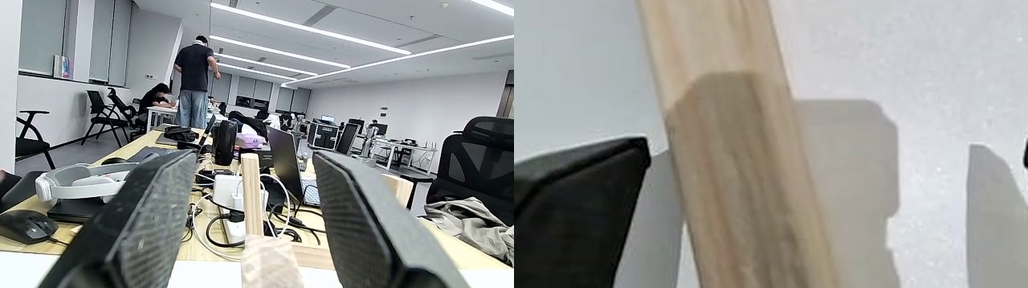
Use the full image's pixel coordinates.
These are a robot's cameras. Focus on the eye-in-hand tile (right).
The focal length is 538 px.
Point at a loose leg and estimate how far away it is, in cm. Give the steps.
Location: (698, 13)
Edges: (660, 101), (783, 71)
Span in pixels = √((783 - 660)² + (101 - 71)²) = 127 px
True span ≈ 2.2 cm
Depth = focal length × true span / span in pixels = 538 × 2.2 / 127 = 9.3 cm
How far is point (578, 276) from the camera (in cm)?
8.2
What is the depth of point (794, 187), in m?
0.092
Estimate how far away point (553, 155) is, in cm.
8.9
